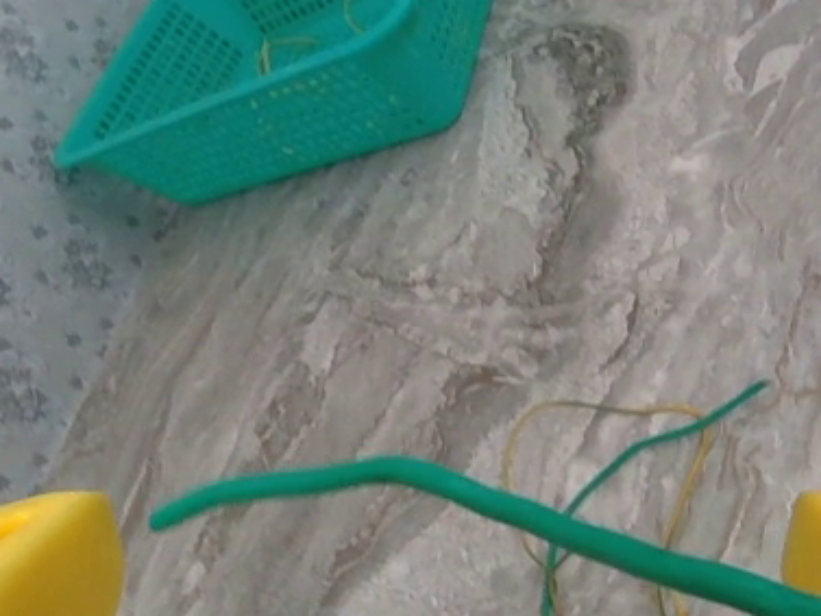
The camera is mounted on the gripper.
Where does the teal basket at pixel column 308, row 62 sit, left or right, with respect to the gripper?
left
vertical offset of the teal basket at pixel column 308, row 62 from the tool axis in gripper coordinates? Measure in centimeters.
down: 5.9cm
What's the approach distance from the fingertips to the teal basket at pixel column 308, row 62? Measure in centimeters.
approximately 41.8cm
